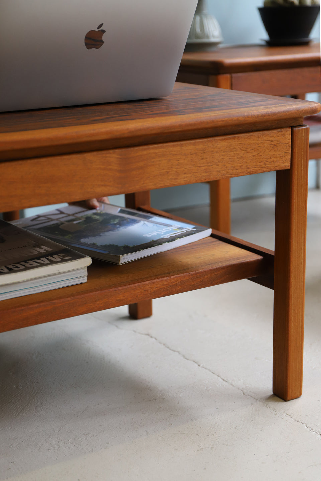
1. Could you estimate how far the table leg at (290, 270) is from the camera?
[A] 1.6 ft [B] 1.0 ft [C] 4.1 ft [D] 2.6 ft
C
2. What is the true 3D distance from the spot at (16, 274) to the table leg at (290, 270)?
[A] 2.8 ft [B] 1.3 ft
B
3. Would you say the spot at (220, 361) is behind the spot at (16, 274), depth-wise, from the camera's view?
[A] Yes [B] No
A
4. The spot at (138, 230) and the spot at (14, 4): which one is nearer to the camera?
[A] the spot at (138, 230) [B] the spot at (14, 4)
B
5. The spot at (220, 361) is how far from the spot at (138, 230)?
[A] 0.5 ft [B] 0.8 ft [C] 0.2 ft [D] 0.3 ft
B
